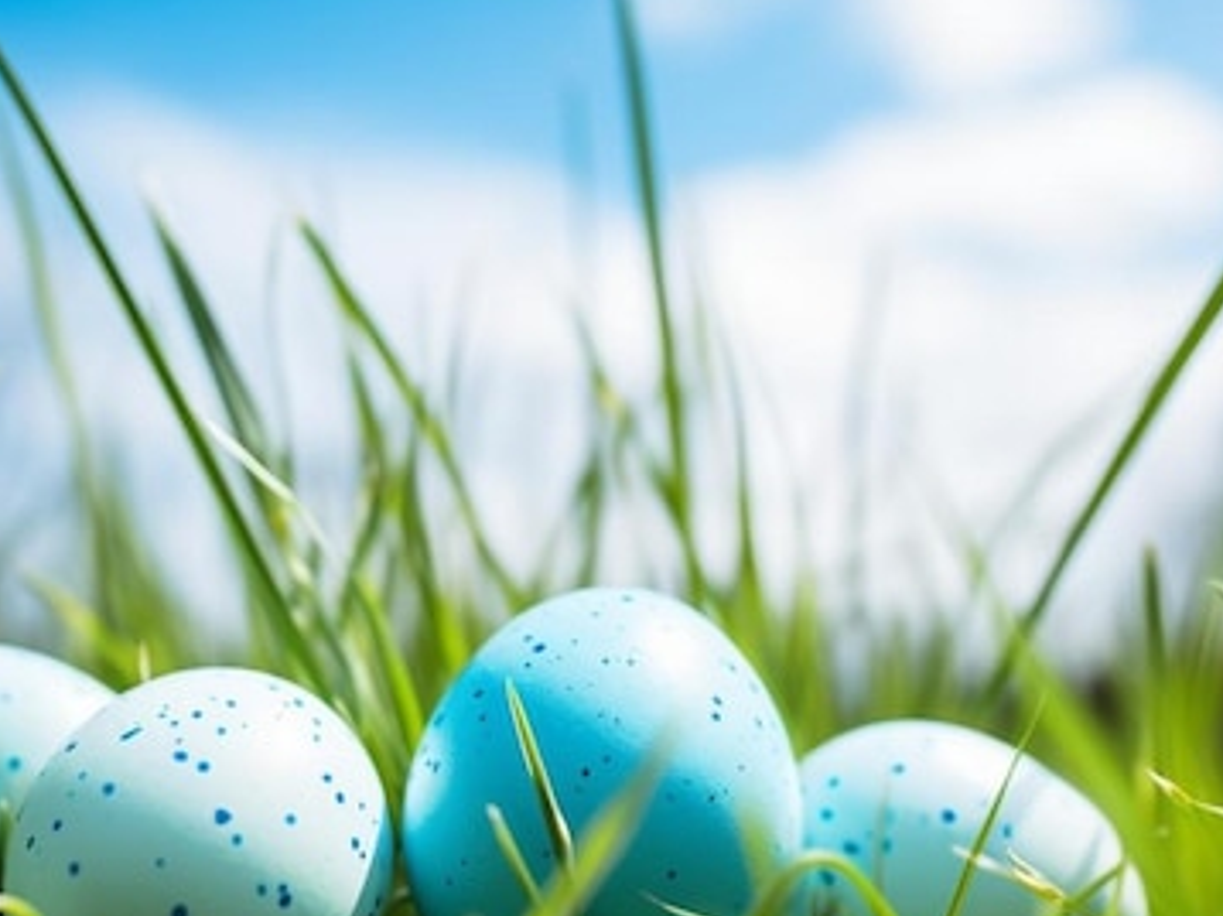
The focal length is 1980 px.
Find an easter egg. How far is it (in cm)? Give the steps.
Pixel: (602, 763)
Edge pixels: (421, 914), (756, 675)
Size in pixels = sqrt((756 - 421)^2 + (914 - 675)^2) = 412 px
True size ≈ 4.4 cm
Distance = focal length * true size / size in pixels = 1980 * 4.4 / 412 = 21.1 cm
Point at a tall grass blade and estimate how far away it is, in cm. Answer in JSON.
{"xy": [1200, 336], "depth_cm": 22.3}
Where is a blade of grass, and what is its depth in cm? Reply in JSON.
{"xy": [162, 370], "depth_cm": 22.9}
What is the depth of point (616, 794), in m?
0.209
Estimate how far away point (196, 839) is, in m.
0.199
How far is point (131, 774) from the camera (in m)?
0.201
